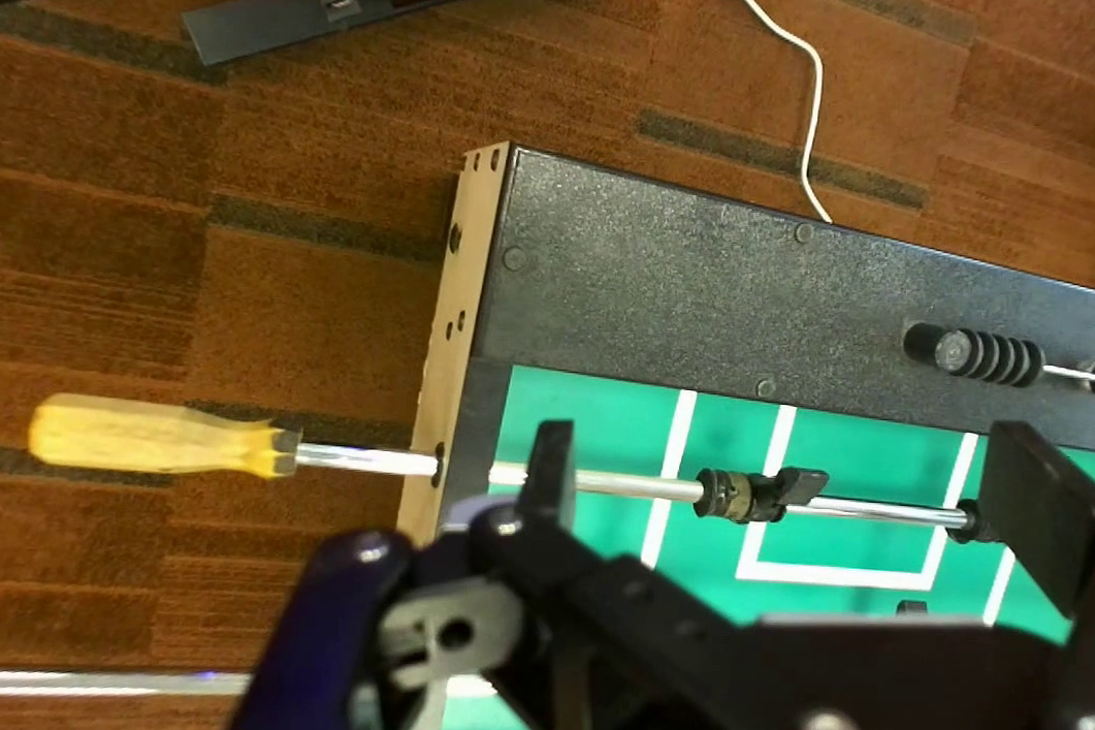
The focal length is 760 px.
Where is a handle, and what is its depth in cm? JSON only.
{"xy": [90, 431], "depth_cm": 37.8}
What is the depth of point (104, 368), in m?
1.142
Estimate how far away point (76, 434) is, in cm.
37.5
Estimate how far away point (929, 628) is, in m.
0.096
